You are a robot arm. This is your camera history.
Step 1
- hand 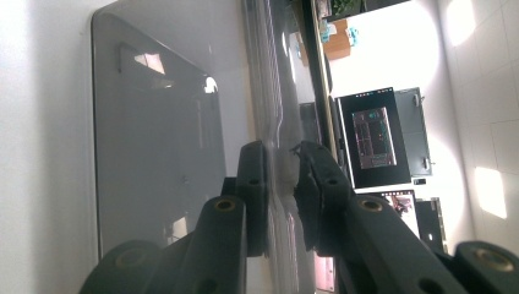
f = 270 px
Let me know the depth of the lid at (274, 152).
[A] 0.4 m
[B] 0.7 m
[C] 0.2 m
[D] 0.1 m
D
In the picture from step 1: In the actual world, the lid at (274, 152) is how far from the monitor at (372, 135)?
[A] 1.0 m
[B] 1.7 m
B
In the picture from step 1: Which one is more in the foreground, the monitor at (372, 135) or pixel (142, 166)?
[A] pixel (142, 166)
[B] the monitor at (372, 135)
A
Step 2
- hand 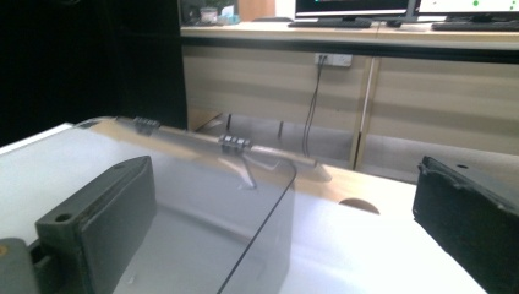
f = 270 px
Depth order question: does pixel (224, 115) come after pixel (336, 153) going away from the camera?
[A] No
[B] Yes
B
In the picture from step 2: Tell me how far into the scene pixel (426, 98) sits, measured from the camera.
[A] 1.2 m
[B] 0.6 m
A
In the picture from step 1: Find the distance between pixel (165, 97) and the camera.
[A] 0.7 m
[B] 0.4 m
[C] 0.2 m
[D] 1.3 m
C
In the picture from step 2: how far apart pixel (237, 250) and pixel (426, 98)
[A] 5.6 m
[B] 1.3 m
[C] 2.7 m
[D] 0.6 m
B
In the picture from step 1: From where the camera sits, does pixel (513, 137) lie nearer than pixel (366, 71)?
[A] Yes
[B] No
A
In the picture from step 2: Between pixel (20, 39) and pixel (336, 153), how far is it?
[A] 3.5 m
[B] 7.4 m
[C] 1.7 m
C
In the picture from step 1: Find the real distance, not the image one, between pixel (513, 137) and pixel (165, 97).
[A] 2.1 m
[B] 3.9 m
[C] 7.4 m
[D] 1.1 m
B
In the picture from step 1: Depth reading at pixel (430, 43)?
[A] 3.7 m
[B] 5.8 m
A
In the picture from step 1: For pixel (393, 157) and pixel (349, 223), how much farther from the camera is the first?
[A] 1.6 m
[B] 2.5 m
A
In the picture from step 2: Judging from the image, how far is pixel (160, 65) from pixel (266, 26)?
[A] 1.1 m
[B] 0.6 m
B
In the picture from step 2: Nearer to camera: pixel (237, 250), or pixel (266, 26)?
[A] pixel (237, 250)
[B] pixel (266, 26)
A
